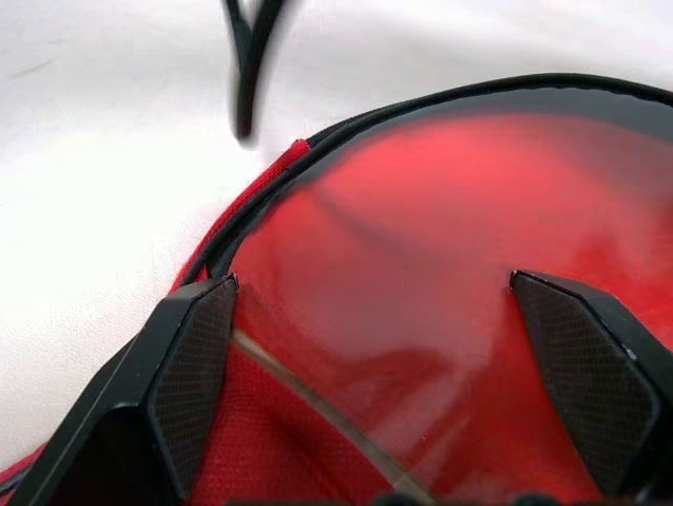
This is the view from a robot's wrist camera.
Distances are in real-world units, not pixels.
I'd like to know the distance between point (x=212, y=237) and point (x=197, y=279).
0.5 in
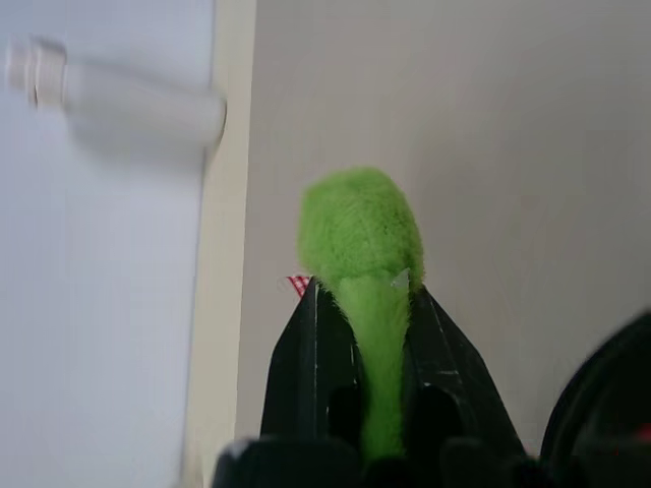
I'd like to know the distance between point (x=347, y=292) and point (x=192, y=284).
23.9 in
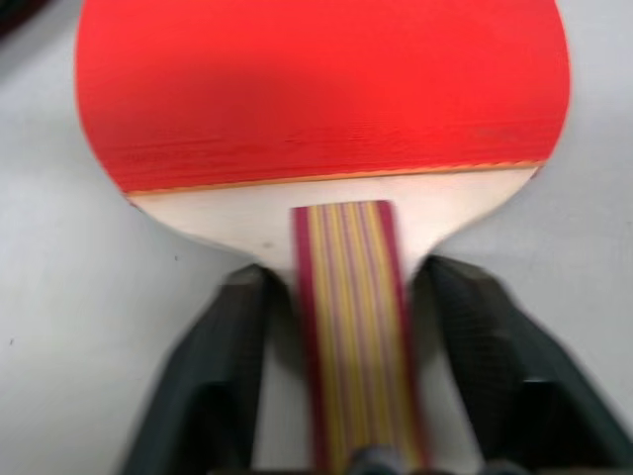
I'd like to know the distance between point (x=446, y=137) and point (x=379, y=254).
1.5 in
